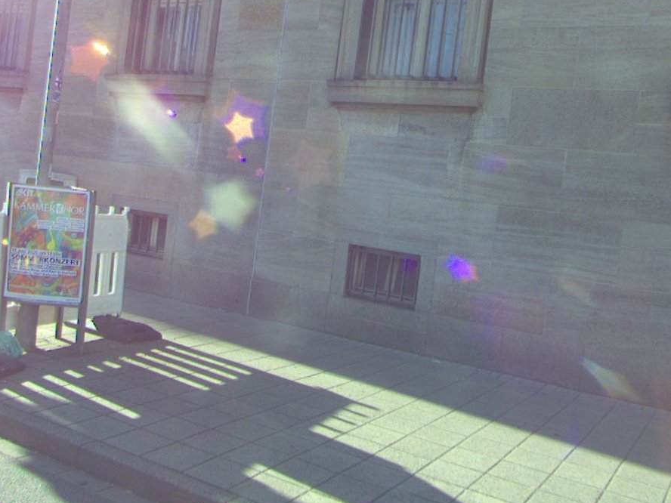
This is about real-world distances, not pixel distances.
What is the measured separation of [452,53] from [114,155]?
4536 millimetres

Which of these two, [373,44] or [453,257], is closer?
[453,257]

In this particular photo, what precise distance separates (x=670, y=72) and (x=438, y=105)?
2031 mm

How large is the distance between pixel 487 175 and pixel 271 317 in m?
2.80

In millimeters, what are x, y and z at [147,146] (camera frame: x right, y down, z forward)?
(-2351, -1264, 9211)

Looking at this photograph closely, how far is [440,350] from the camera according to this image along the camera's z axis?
23.8 ft

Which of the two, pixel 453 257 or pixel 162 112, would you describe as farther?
pixel 162 112

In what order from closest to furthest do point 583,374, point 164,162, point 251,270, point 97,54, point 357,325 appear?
point 583,374 → point 357,325 → point 251,270 → point 164,162 → point 97,54

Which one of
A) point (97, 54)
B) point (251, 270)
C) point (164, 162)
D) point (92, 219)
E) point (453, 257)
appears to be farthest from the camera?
point (97, 54)

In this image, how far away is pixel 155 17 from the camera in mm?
9592

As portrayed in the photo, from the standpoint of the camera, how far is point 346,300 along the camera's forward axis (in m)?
7.78

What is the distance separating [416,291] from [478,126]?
5.52 ft

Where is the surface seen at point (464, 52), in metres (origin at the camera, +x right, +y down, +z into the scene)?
(1.24, -1.85, 7.16)

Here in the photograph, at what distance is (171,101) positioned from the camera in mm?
9007

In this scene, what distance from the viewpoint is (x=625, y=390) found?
6.46 metres

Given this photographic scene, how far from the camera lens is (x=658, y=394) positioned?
6318 mm

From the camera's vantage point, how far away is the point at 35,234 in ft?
18.7

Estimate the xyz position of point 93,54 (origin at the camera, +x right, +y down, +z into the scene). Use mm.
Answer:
(-3228, -2530, 9717)

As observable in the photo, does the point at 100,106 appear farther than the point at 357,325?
Yes

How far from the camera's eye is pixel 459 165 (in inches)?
284

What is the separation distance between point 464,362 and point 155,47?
17.4 feet

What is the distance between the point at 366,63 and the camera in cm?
787

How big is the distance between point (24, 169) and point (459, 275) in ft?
21.6
